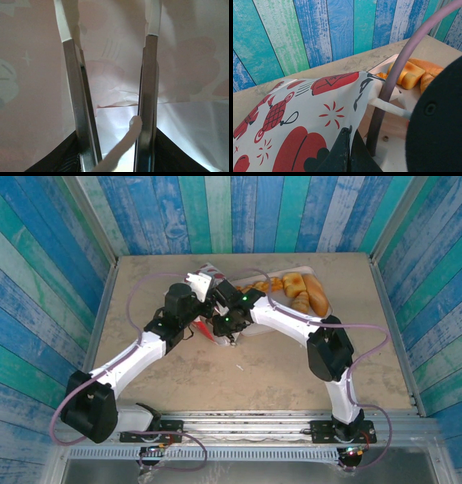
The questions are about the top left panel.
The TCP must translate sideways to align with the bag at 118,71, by 0.2 cm to the right.
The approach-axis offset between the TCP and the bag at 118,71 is 9.7 cm.
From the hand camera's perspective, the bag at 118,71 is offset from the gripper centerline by 0.5 cm up.
